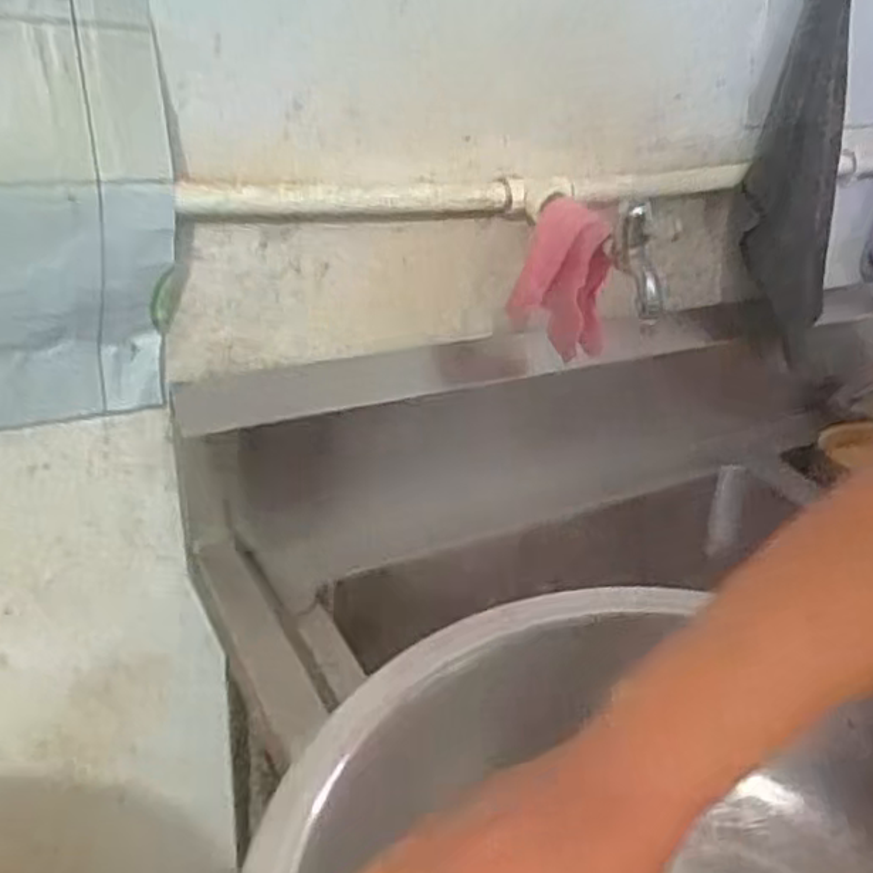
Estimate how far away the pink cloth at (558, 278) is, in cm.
77.4
